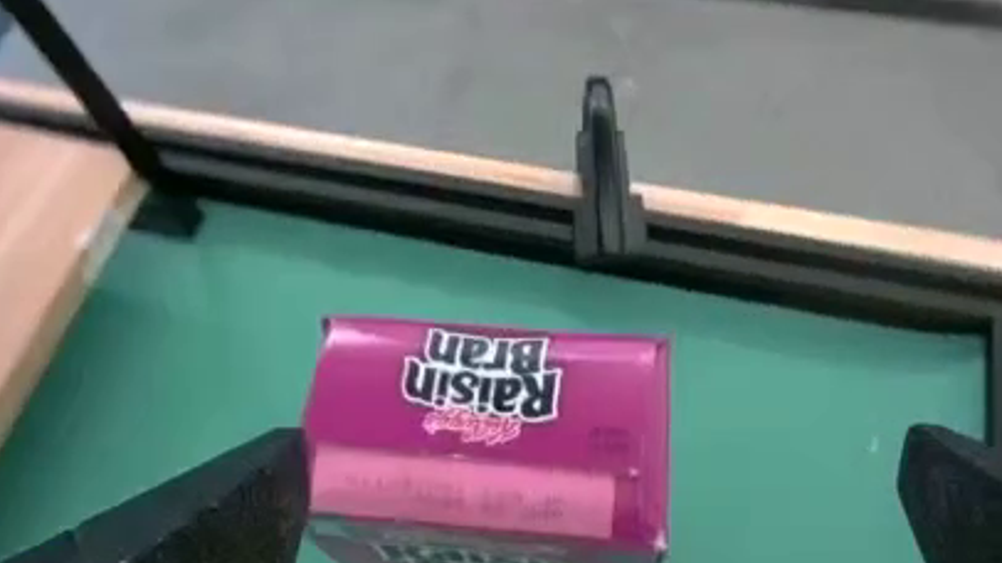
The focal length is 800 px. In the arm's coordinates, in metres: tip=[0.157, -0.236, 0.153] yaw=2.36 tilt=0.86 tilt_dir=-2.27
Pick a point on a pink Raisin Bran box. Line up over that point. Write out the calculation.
Pink Raisin Bran box: pixel (487, 467)
Going straight down, the gripper lands at: (631, 539)
Gap right in the image ≈ -0.025 m
Gap up in the image ≈ 0.012 m
Image right, in the arm's axes = (cos(yaw), sin(yaw)) = (cos(2.36), sin(2.36)) = (-0.710, 0.704)
Image up, in the arm's axes = (-sin(yaw), cos(yaw)) = (-0.704, -0.710)
Move = gap right × image right + gap up × image up = -0.025 × (-0.710, 0.704) + 0.012 × (-0.704, -0.710) = (0.009, -0.026) m
New position = tip + move = (0.157, -0.236) + (0.009, -0.026) = (0.166, -0.262) m
Distance to move = √(0.009² + (-0.026)²) = 0.028 m
Lined up before moving (within 0.02 m)? 0.028 ≥ 0.02, so no
